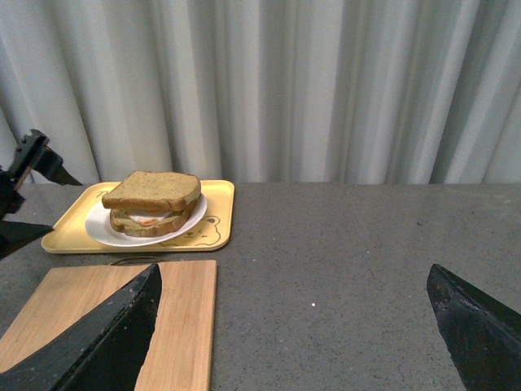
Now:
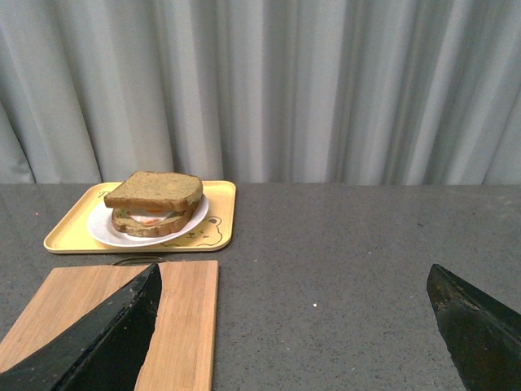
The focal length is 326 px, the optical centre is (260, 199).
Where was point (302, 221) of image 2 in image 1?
[301, 221]
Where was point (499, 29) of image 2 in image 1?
[497, 27]
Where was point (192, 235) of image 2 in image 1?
[190, 234]
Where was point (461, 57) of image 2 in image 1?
[459, 55]
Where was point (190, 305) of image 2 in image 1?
[188, 305]
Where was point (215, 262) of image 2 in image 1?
[213, 262]
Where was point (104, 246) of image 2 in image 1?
[102, 246]
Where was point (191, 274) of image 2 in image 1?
[189, 274]
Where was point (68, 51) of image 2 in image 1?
[66, 51]
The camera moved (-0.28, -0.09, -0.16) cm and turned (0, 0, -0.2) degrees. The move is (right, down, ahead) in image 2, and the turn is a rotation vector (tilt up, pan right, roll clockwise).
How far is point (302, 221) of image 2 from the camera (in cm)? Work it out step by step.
Match in image 1: (301, 221)
Lens distortion: small
Corrected for the turn = (301, 221) rotated by (0, 0, 0.2) degrees = (301, 221)
Disparity in x = 301 - 302 = -1 px, too small to triangulate
Depth by eye: about 59.7 cm
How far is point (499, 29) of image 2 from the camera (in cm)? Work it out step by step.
Match in image 1: (497, 27)
Lens distortion: small
Corrected for the turn = (497, 27) rotated by (0, 0, 0.2) degrees = (498, 28)
Disparity in x = 498 - 499 = -1 px, too small to triangulate
Depth by eye: about 57.4 cm
